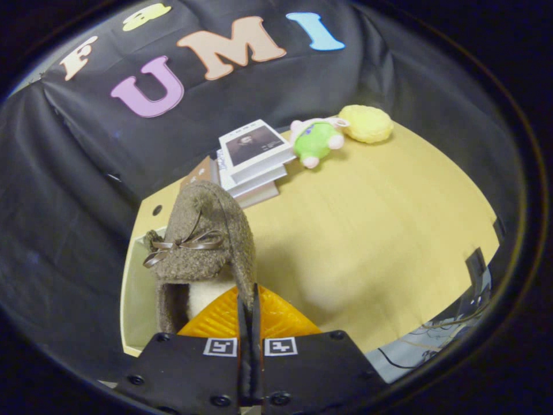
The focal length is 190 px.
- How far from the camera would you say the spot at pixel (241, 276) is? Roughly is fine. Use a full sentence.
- The picture puts the spot at pixel (241, 276) at a depth of 12 cm.
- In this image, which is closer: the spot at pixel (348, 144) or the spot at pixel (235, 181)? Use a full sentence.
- In the depth comparison of the spot at pixel (348, 144) and the spot at pixel (235, 181), the closer one is the spot at pixel (235, 181).
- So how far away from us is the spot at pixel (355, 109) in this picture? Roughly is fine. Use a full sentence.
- The z-distance from the camera to the spot at pixel (355, 109) is 50 cm.
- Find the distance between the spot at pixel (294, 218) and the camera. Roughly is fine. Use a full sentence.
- The distance from the camera to the spot at pixel (294, 218) is 43 cm.
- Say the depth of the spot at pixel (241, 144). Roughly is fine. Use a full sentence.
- The distance from the camera to the spot at pixel (241, 144) is 52 cm.
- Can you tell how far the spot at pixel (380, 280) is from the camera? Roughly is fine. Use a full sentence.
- The depth of the spot at pixel (380, 280) is 29 cm.
